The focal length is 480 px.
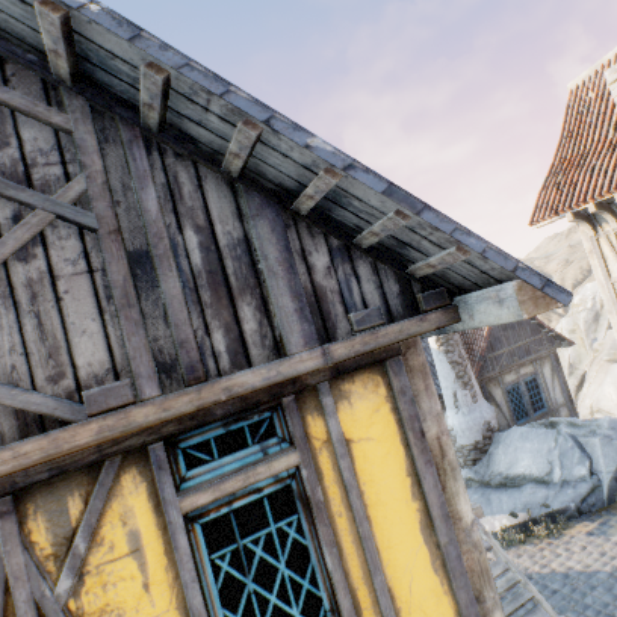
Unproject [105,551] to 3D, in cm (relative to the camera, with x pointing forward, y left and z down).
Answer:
(283, 105, 127)

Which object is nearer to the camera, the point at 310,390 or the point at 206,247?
the point at 206,247

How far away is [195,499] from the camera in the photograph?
2969 mm

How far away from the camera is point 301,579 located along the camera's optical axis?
3112 mm

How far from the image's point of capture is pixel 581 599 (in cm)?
884

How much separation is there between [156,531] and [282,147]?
2.23m

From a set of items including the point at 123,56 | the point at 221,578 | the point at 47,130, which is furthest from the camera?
the point at 221,578

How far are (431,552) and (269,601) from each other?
1130mm

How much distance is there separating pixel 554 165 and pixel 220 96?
9592mm

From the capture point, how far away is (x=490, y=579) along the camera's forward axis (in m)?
3.54

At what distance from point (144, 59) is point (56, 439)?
1.89 m

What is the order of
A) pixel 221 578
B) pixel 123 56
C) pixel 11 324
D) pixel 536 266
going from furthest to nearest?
1. pixel 536 266
2. pixel 221 578
3. pixel 11 324
4. pixel 123 56

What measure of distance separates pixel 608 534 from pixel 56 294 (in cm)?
1223

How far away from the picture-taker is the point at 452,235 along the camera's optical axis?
2723 mm

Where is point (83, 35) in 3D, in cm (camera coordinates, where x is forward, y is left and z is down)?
(241, 107, -133)

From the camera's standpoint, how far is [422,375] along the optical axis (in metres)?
3.61

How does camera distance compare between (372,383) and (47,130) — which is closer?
(47,130)

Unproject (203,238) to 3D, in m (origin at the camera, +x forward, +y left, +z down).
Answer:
(2.97, 0.61, -0.43)

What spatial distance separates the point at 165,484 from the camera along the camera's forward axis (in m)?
2.93

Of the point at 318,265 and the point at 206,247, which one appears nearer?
the point at 206,247

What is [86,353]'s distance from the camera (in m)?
2.70

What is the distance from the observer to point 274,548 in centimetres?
309

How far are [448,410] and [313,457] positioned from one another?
13443 millimetres
